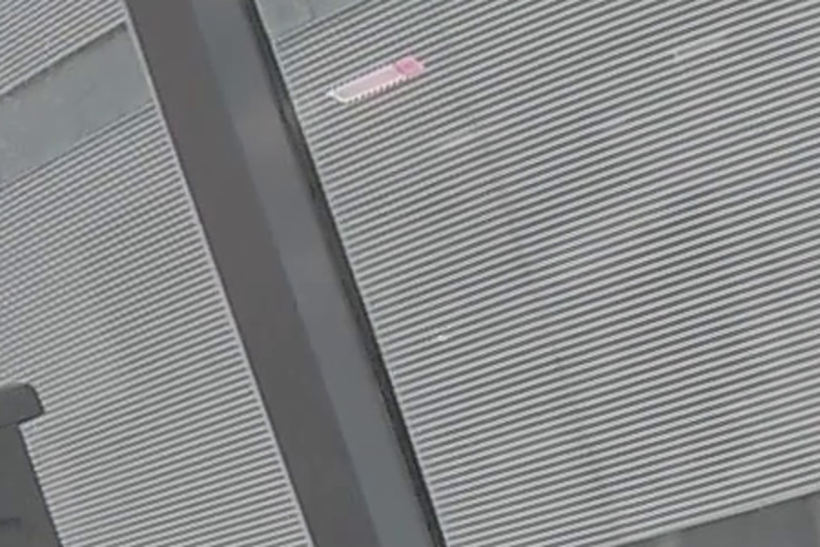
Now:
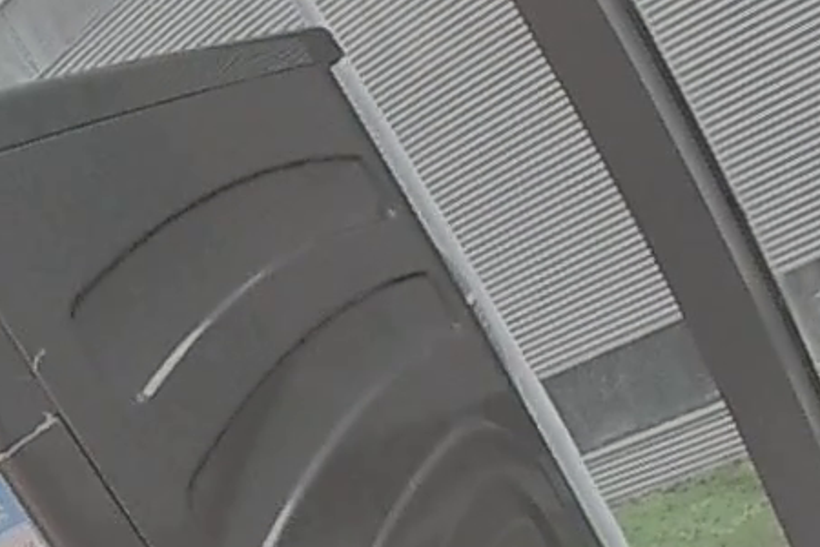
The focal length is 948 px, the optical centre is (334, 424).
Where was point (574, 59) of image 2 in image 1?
[297, 422]
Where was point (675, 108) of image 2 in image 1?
[391, 476]
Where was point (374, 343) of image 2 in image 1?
out of view
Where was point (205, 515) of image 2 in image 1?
out of view
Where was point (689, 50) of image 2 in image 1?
[423, 419]
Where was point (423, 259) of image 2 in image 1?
out of view
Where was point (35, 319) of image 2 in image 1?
out of view
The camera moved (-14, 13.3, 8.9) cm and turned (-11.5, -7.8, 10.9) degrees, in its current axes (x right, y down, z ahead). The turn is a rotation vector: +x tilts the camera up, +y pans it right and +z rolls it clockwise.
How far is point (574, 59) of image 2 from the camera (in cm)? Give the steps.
Same point in image 1: (297, 422)
Lens distortion: too large to triangulate
Estimated depth ≈ 77.4 cm
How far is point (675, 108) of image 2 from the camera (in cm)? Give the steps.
Same point in image 1: (391, 476)
Lens distortion: too large to triangulate
Estimated depth ≈ 81.6 cm
